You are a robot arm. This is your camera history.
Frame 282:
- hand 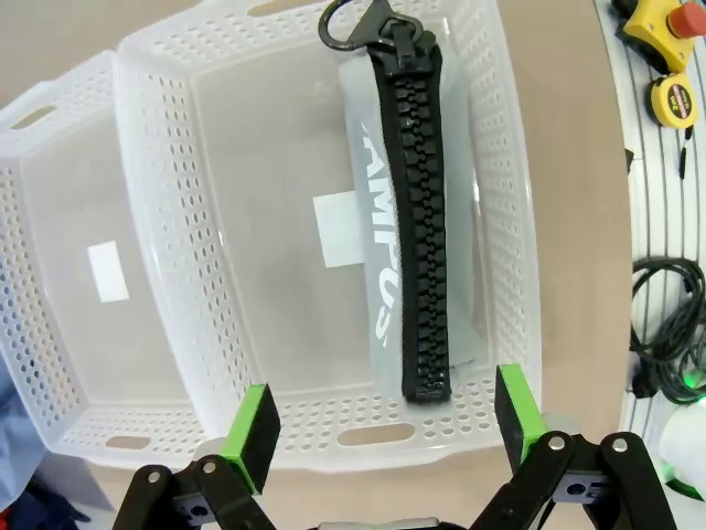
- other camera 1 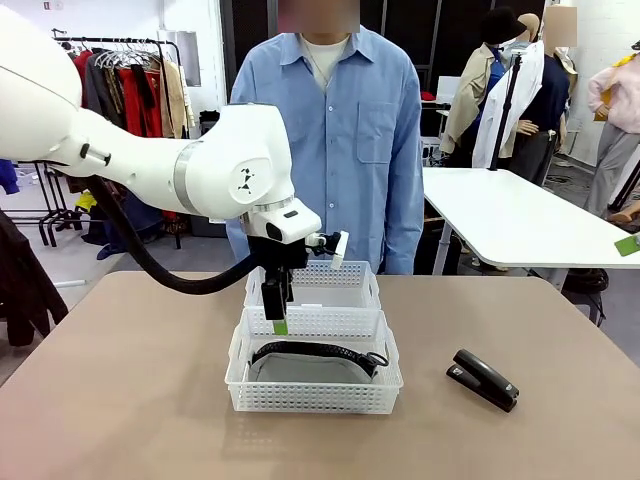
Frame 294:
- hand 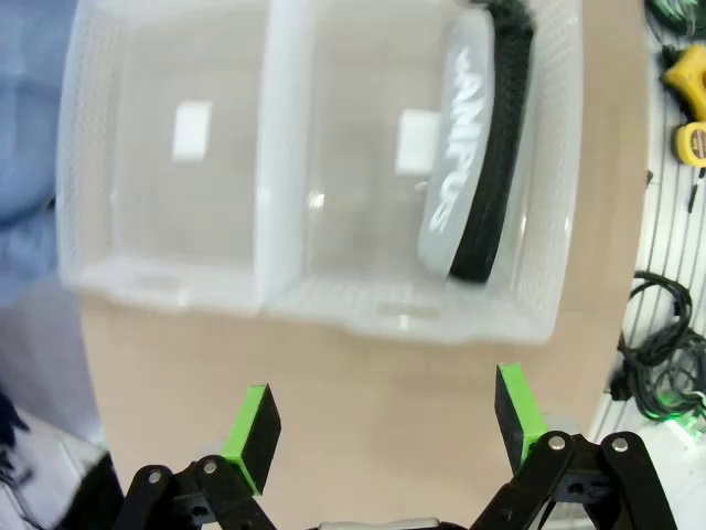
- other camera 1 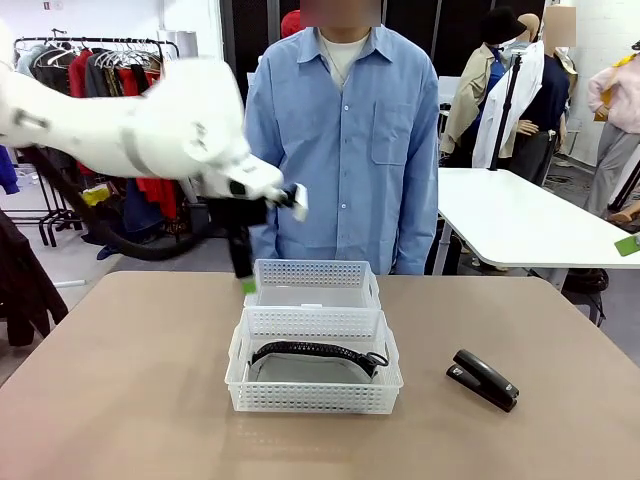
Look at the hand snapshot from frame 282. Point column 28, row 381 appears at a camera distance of 274 mm.
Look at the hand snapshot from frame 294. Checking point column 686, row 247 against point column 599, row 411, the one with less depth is point column 686, row 247.
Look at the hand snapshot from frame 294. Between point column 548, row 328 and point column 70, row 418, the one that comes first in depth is point column 548, row 328.
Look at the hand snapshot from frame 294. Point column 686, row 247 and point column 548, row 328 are 371 mm apart.
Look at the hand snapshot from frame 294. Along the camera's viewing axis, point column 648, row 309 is 454 mm out.
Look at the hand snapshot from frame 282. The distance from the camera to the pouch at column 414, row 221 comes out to 174 mm.
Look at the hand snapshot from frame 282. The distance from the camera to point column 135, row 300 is 304 mm.
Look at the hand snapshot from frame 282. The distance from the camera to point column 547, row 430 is 94 mm.
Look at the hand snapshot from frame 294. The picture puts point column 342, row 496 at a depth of 418 mm.
